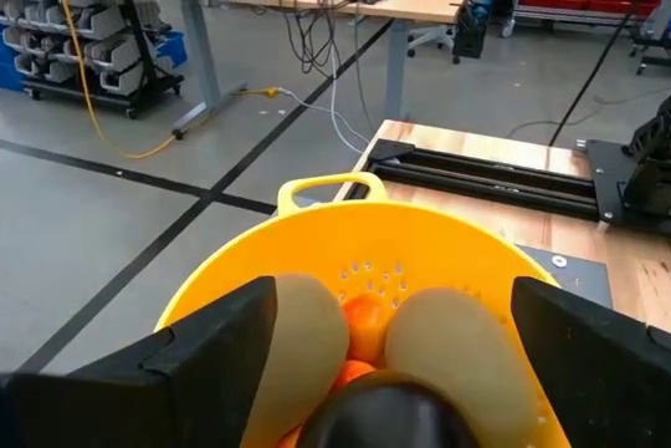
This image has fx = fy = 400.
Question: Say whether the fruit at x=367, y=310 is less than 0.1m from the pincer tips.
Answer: Yes.

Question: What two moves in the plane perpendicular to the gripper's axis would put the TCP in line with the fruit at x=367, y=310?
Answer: Left: 0.008m / down: 0.044m.

